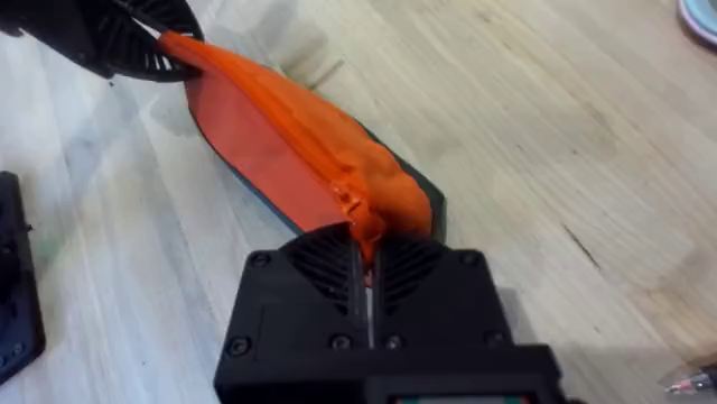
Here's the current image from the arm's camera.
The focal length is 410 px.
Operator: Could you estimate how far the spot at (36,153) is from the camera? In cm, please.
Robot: The camera is 41.9cm from the spot at (36,153).
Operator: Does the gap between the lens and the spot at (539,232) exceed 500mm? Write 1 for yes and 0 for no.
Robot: 0
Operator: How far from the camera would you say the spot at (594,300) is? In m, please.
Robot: About 0.223m from the camera.
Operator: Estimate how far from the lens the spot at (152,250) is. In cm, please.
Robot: About 33.1cm.
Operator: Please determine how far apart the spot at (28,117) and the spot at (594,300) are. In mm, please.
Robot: Just about 553mm.
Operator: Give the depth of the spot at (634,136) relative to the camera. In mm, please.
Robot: Somewhere near 241mm.
